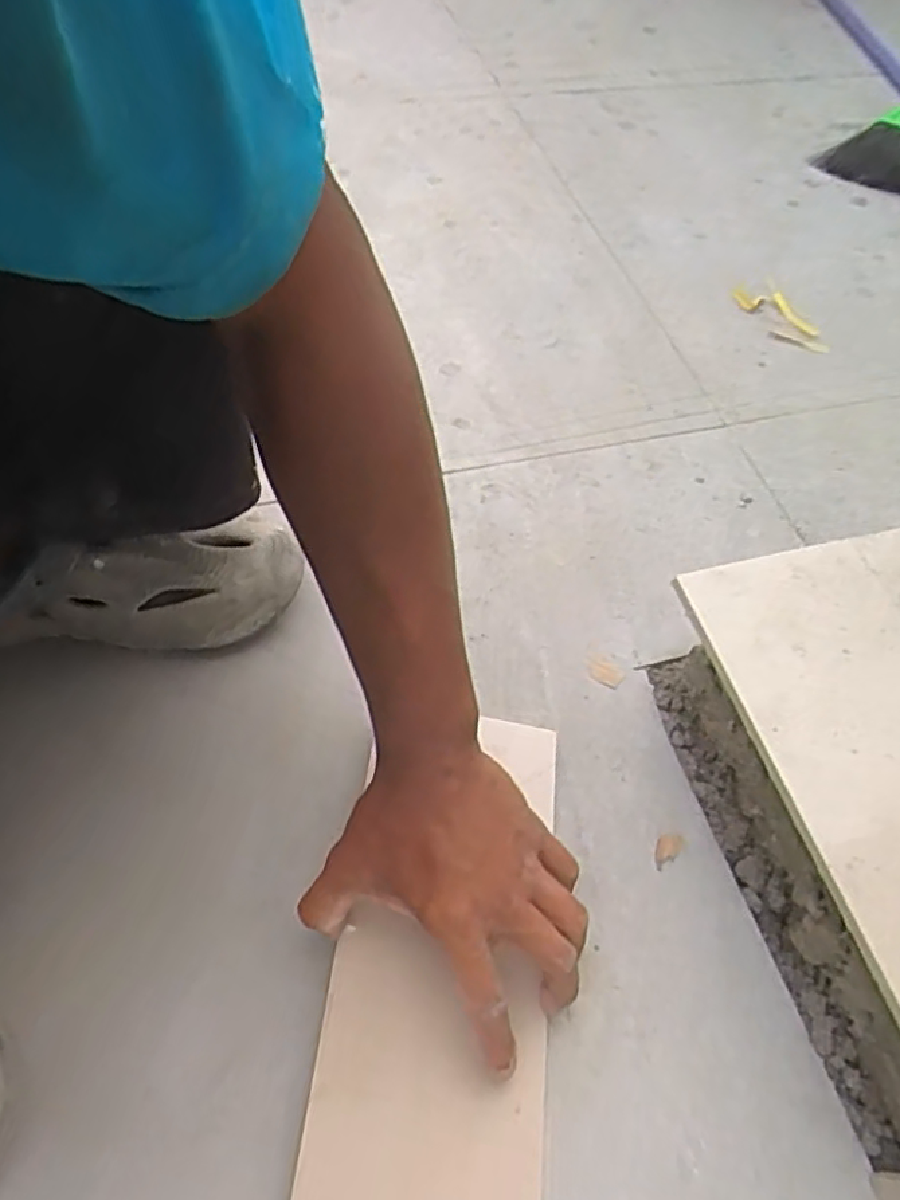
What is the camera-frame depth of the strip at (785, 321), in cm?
77.0
